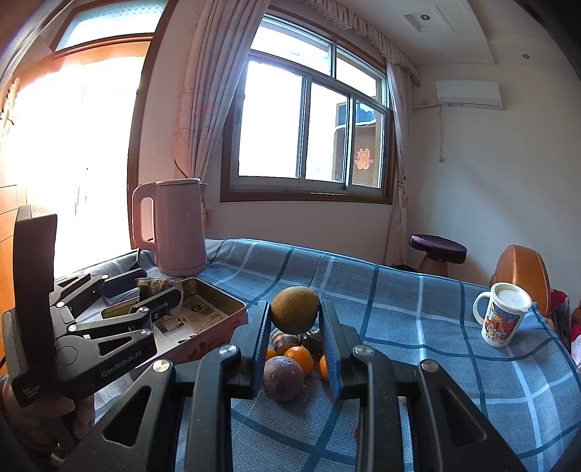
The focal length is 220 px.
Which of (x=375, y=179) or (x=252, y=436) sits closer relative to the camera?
(x=252, y=436)

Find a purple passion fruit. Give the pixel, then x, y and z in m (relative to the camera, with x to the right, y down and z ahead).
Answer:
[283, 378], at (-0.009, 0.129, 0.198)

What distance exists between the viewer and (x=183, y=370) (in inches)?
2.58

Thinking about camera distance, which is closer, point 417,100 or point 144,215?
point 144,215

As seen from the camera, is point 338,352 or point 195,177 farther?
point 195,177

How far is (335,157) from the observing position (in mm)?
1799

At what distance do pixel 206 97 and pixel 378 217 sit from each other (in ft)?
6.287

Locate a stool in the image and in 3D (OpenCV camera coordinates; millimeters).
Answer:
[438,251], at (1285, 10, 1674)

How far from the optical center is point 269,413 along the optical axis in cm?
19.1

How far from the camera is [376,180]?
220.8 cm

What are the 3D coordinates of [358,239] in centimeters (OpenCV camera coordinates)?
(63.5, -9.8, 207.9)

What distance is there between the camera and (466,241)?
1863mm

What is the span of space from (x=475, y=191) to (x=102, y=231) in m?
3.123

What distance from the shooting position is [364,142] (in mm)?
1972

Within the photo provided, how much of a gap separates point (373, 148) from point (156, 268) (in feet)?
7.471

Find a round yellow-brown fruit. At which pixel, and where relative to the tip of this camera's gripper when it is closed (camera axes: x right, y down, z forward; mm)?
[295, 309], offset (0, -7, -20)

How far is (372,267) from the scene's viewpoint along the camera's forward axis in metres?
0.469

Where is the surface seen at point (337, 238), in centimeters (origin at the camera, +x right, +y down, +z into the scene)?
(38.9, -9.7, 190.3)

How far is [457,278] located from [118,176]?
3.086 metres

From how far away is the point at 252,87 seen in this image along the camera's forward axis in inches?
46.73

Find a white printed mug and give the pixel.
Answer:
[503,316]
